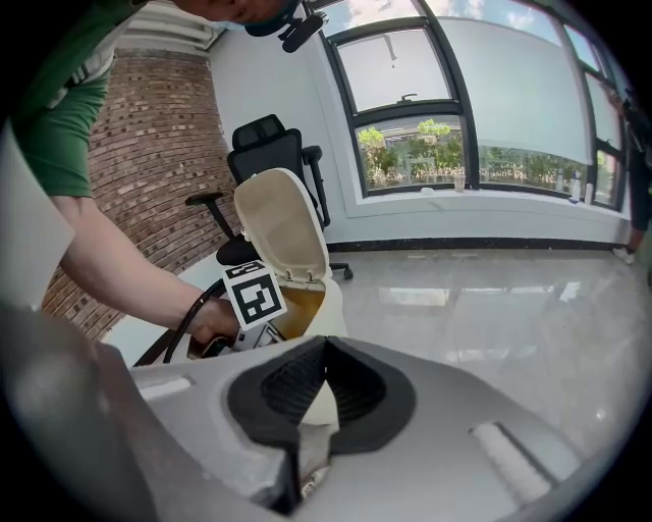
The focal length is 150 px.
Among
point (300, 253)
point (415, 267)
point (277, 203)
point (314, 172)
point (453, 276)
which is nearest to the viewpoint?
point (277, 203)

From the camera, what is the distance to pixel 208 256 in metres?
1.081

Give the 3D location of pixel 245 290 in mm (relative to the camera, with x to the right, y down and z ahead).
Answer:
(-92, 31, 155)

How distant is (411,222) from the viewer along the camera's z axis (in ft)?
3.167

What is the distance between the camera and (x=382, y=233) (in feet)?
3.564

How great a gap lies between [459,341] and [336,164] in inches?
46.51

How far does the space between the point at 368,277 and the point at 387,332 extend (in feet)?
1.291

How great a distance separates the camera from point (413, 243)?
103.0 centimetres

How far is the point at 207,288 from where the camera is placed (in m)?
1.057

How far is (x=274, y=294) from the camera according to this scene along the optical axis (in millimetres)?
175

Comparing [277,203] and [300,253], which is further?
[300,253]

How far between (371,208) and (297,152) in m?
0.605

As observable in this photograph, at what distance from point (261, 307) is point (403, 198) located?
3.527 ft

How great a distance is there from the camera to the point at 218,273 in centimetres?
115.6

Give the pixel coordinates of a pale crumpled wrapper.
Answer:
(309, 464)

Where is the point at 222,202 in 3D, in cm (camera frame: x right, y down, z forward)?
(-95.3, -53.2, 117.1)

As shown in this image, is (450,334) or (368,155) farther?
(368,155)

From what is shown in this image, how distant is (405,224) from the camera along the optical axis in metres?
0.986
